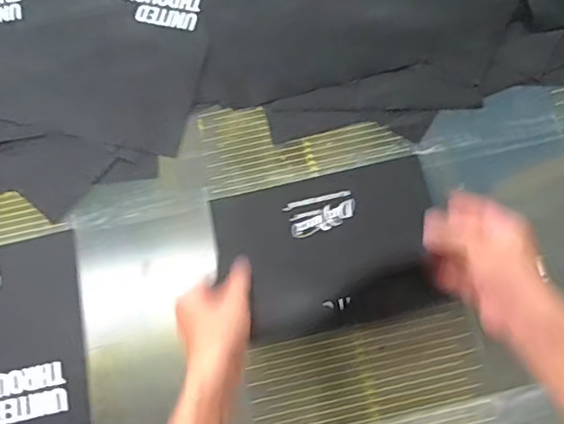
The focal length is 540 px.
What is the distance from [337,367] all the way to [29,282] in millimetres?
418

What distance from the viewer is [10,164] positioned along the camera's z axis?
76.5cm

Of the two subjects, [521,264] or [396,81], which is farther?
[396,81]

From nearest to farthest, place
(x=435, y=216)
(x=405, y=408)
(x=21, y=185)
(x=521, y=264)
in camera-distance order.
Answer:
(x=521, y=264)
(x=435, y=216)
(x=405, y=408)
(x=21, y=185)

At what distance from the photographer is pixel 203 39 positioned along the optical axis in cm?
80.9

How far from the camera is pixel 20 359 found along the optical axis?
0.695 meters

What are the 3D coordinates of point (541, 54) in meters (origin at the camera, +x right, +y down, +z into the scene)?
(0.375, -0.227, 0.780)

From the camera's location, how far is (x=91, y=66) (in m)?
0.802

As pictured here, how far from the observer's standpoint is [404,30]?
0.790 m

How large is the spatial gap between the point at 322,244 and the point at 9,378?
0.435 meters

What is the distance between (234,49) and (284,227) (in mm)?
285

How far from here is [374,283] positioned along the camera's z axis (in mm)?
677

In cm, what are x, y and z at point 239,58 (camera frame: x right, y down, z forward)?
(-6.4, -22.8, 80.4)

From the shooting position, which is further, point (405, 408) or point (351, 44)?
point (351, 44)

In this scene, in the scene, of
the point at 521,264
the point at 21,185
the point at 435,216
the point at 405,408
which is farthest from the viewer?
the point at 21,185

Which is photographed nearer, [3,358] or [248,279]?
[248,279]

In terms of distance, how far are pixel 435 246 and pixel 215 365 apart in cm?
23.0

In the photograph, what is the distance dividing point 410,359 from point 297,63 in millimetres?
444

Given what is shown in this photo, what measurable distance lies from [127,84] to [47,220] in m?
0.227

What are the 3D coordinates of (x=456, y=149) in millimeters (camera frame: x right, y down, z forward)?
(245, -88, 757)

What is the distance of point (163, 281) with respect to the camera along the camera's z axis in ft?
2.353

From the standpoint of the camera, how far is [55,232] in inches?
28.92

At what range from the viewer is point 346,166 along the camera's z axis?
74.7 cm
